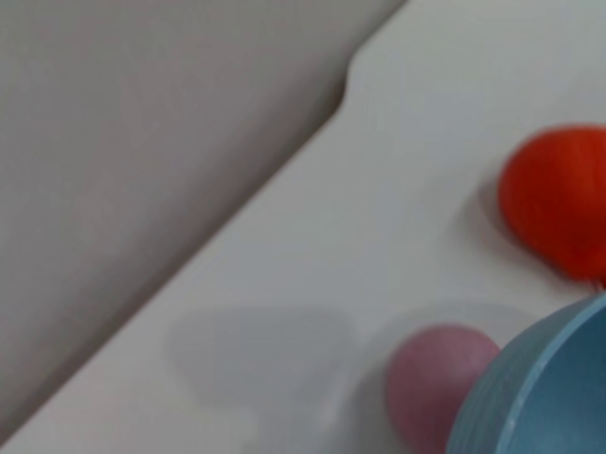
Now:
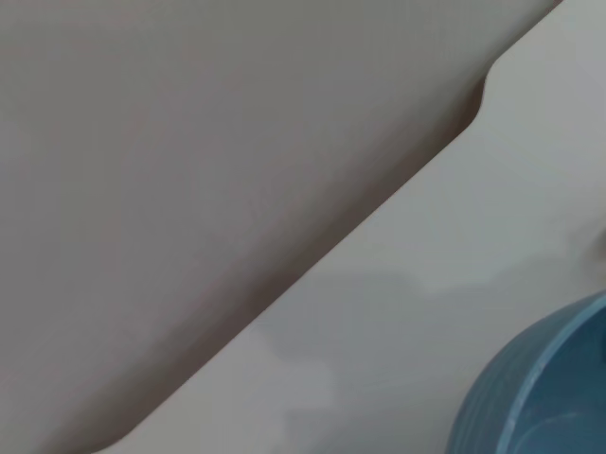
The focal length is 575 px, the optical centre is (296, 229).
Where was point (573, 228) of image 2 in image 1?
[441, 208]
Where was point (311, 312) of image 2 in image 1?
[192, 308]
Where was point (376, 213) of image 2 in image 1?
[257, 205]
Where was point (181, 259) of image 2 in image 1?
[43, 258]
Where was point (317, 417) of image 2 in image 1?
[200, 414]
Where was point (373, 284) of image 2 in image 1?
[255, 275]
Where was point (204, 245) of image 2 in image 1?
[69, 242]
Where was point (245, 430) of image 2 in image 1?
[124, 436]
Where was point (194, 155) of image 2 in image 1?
[44, 140]
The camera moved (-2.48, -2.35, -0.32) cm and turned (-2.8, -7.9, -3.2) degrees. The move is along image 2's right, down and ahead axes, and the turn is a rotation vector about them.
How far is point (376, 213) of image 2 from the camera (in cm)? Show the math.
Match in image 1: (257, 205)
Lens distortion: small
Corrected for the turn = (257, 205) rotated by (2.8, 7.9, 3.2) degrees = (339, 177)
Shift in x = 339 - 376 = -37 px
Pixels from centre = 339 - 296 = 43 px
Depth = (focal length * move right - pixels from centre * move ahead) / shift = (575 * (-2.48) - 43 * (-0.32)) / (-37) = (-1426 - (-13.76)) / (-37) = -1412.24 / (-37) = 38.2 cm
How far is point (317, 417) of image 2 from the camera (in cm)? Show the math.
Match in image 1: (200, 414)
Lens distortion: small
Corrected for the turn = (200, 414) rotated by (2.8, 7.9, 3.2) degrees = (272, 378)
Shift in x = 272 - 317 = -45 px
Pixels from centre = 272 - 296 = -24 px
Depth = (focal length * move right - pixels from centre * move ahead) / shift = (575 * (-2.48) - (-24) * (-0.32)) / (-45) = (-1426 - 7.68) / (-45) = -1433.68 / (-45) = 31.9 cm
